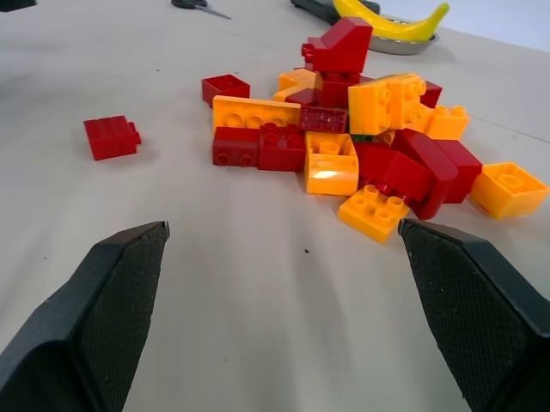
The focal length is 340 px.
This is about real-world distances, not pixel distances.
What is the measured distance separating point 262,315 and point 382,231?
0.261 feet

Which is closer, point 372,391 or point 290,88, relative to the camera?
point 372,391

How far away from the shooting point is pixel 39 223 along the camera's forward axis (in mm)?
173

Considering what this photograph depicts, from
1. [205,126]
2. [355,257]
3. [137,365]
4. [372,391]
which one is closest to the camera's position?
[137,365]

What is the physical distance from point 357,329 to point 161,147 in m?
0.173

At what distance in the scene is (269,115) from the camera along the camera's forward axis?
0.780ft

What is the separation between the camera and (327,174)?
201mm

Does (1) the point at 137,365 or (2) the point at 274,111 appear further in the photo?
(2) the point at 274,111

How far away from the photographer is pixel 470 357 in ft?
0.225

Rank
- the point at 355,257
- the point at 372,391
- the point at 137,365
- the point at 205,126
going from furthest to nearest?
the point at 205,126 > the point at 355,257 > the point at 372,391 > the point at 137,365

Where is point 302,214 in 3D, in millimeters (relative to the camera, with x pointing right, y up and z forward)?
(19, -5, 202)

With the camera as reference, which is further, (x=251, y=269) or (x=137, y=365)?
(x=251, y=269)

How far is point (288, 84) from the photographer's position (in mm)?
289

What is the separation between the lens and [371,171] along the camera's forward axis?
20.2 cm

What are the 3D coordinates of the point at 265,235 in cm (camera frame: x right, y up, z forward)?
(-0.2, -1.6, 18.5)

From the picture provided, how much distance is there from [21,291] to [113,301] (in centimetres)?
10.9

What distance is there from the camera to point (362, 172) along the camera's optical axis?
0.205 metres

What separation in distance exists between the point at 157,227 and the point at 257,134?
145 mm

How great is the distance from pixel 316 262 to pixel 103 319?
4.94 inches

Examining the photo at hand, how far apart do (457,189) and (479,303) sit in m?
0.166

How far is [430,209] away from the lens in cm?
19.8

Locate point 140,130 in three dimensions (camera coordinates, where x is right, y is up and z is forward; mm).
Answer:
(-95, 55, 247)

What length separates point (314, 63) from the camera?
0.215 metres
